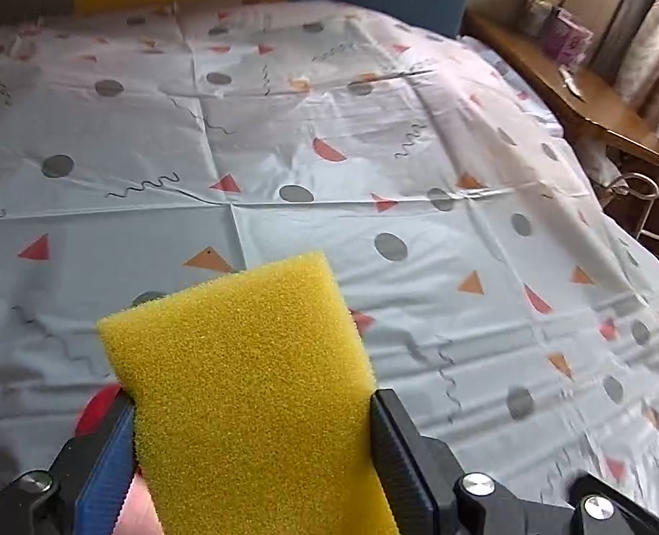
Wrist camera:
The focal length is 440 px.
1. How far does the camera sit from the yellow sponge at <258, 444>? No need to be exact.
10 centimetres
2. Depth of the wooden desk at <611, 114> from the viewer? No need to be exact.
91 centimetres
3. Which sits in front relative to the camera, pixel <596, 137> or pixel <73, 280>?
Pixel <73, 280>
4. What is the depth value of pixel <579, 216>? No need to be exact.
48 centimetres
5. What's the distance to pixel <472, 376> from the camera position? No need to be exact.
32 centimetres
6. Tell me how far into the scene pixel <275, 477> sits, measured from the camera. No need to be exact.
10 centimetres
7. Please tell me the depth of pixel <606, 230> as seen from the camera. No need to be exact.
50 centimetres
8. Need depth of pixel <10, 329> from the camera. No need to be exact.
23 centimetres
